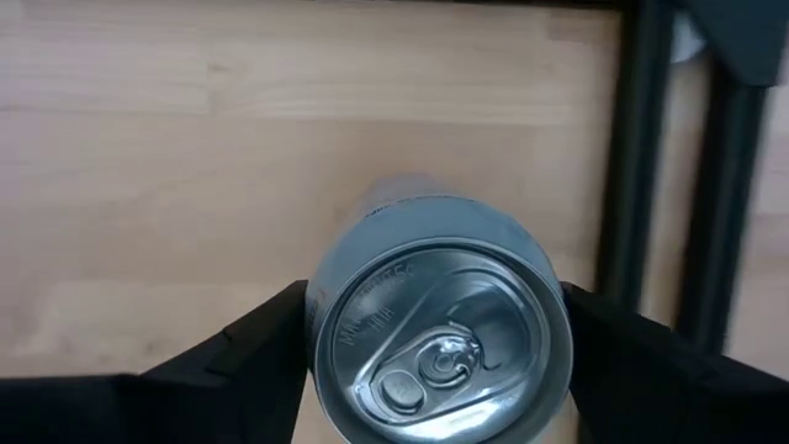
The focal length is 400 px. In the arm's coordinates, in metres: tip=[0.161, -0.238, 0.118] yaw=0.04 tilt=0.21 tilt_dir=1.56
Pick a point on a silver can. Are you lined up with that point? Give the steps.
Silver can: at (439, 327)
Going straight down, the gripper lands at: (434, 293)
Gap right in the picture ≈ -0.001 m
Gap up in the picture ≈ 0.001 m
Picture right, in the arm's axes = (cos(yaw), sin(yaw)) = (cos(0.04), sin(0.04)) = (0.999, 0.040)
Picture up, in the arm's axes = (-sin(yaw), cos(yaw)) = (-0.040, 0.999)
Move = gap right × picture right + gap up × picture up = -0.001 × (0.999, 0.040) + 0.001 × (-0.040, 0.999) = (-0.001, 0.001) m
New position = tip + move = (0.161, -0.238) + (-0.001, 0.001) = (0.160, -0.237) m
Length of the move = √((-0.001)² + 0.001²) = 0.001 m
Lined up (within 0.02 m)? 0.001 < 0.02, so yes
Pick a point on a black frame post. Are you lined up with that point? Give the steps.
Black frame post: at (635, 160)
Going straight down, the gripper lands at: (434, 293)
Gap right in the picture ≈ 0.122 m
Gap up in the picture ≈ 0.037 m
Picture right, in the arm's axes = (cos(yaw), sin(yaw)) = (cos(0.04), sin(0.04)) = (0.999, 0.040)
Picture up, in the arm's axes = (-sin(yaw), cos(yaw)) = (-0.040, 0.999)
Move = gap right × picture right + gap up × picture up = 0.122 × (0.999, 0.040) + 0.037 × (-0.040, 0.999) = (0.120, 0.042) m
New position = tip + move = (0.161, -0.238) + (0.120, 0.042) = (0.281, -0.196) m
Length of the move = √(0.120² + 0.042²) = 0.127 m
Lined up (within 0.02 m)? 0.127 ≥ 0.02, so no
